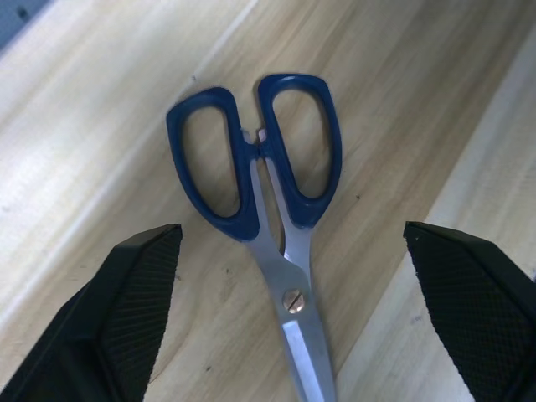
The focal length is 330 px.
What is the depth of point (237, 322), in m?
0.151
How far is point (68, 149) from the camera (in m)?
0.169
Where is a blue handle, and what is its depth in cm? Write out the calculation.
Pixel: (306, 209)
Edge pixels: (261, 152), (341, 148)
Size in pixels = sqrt((341 - 261)**2 + (152 - 148)**2) = 80 px
Actual size ~ 3.9 cm
Distance from the camera = focal length * actual size / size in pixels = 330 * 3.9 / 80 = 16.1 cm
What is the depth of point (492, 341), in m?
0.067
